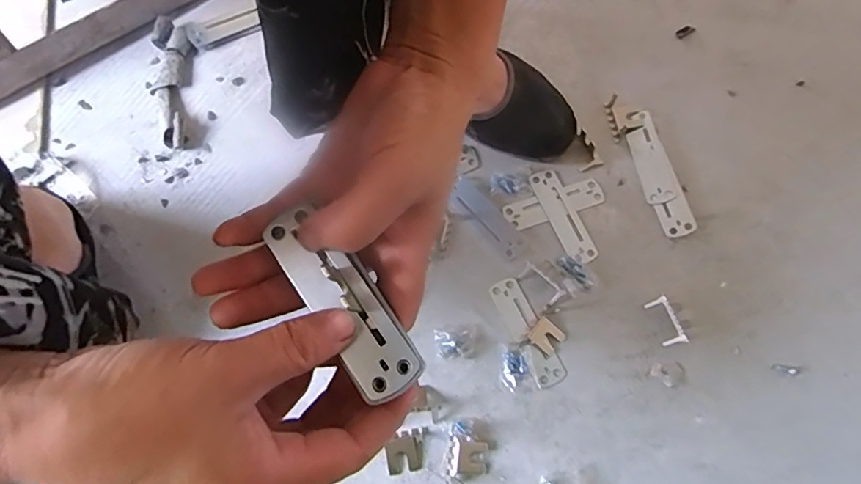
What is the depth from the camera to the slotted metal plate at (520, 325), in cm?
45.4
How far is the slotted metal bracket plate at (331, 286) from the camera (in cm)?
24.1
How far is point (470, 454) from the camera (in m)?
0.414
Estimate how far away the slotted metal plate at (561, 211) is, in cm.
48.9
